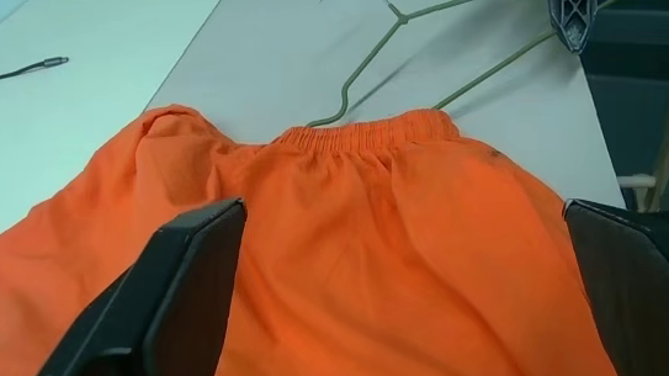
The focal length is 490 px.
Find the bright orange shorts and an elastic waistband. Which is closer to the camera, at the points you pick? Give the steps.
Bright orange shorts: at (410, 312), depth ~ 23.6 cm
Elastic waistband: at (421, 125), depth ~ 31.8 cm
Comparison: 23.6 < 31.8
Closer: bright orange shorts
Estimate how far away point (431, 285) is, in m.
0.245
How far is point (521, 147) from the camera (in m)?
0.315
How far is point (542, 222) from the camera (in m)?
0.246
